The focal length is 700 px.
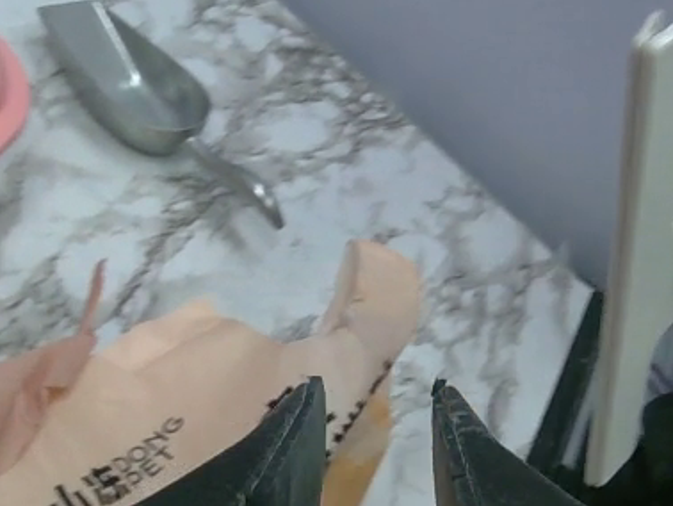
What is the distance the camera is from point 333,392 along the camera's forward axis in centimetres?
26.7

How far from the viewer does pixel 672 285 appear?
0.178m

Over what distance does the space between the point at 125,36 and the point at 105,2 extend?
0.245 ft

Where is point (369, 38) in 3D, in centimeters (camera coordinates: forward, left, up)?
(78.4, -3.8, 23.3)

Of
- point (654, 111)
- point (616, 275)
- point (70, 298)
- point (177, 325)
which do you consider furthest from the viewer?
point (70, 298)

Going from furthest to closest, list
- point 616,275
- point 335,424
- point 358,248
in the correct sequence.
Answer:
point 358,248 > point 335,424 > point 616,275

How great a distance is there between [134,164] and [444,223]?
0.292 meters

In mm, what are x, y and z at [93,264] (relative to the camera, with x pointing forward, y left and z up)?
(472, 157, -8)

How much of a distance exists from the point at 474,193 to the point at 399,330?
0.442 metres

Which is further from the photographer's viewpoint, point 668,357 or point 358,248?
point 668,357

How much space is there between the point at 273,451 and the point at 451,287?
54.0cm

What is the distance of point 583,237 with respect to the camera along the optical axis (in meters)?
0.775

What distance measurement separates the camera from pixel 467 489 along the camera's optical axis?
8.7 centimetres

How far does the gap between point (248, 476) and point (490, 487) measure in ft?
0.107

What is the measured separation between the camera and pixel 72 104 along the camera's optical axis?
54.3 centimetres

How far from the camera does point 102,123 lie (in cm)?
54.0

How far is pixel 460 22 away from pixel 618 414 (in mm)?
608

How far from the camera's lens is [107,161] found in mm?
527

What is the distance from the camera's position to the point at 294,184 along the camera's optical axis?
1.995 ft

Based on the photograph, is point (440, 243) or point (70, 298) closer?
point (70, 298)

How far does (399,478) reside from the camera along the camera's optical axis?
0.483 m

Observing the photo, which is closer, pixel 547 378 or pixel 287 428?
pixel 287 428

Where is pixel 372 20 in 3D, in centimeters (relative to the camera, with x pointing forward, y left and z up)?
(77.3, -4.1, 24.9)
